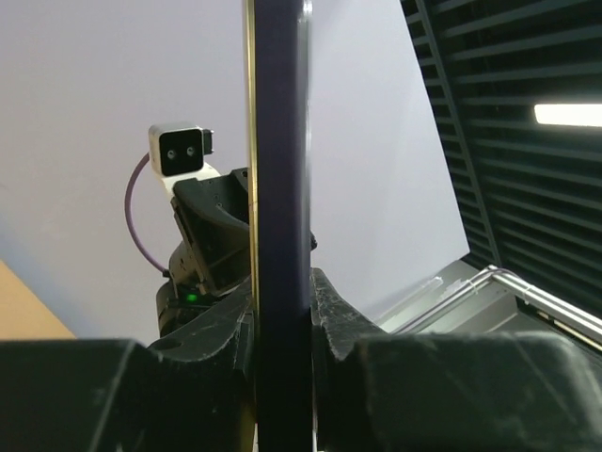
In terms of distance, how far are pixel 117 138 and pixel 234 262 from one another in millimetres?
540

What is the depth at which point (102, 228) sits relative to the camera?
2.388ft

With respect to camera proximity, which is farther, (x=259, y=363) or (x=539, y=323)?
(x=539, y=323)

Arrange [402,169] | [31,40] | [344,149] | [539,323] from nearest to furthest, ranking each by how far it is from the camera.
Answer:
[31,40], [344,149], [402,169], [539,323]

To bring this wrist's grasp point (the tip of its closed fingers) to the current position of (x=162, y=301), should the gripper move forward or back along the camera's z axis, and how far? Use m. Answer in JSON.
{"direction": "forward", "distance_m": 0.260}

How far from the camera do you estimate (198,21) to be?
682mm

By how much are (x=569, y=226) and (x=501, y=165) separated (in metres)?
0.632

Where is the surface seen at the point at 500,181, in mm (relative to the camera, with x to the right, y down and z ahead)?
(1545, -392, 2863)

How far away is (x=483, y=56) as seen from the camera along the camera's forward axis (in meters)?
2.495

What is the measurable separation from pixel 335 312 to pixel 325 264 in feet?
2.774

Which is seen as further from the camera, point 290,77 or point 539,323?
point 539,323

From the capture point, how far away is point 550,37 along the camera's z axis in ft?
6.726

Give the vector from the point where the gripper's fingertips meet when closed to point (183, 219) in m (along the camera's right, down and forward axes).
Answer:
(-0.095, -0.026, 0.160)

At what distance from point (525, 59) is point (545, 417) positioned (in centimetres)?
283.3

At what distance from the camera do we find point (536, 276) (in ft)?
9.931

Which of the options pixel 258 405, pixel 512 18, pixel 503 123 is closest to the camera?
pixel 258 405

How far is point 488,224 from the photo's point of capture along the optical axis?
318.5 cm

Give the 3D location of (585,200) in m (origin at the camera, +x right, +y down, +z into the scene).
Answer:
(1.800, -0.199, 2.324)

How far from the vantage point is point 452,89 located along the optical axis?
2.883 metres

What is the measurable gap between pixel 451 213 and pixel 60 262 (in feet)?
3.122

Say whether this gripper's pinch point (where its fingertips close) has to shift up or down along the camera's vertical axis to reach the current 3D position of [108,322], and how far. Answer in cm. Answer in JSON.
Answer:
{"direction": "down", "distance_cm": 17.9}

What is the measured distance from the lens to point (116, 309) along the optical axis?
0.780 metres

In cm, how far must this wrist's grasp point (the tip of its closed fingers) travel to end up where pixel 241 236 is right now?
13.3

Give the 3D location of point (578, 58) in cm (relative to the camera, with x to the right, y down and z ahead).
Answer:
(151.6, -94.9, 200.7)

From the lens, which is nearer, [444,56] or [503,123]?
[503,123]

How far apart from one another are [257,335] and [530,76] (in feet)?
9.159

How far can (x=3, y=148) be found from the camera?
2.103 ft
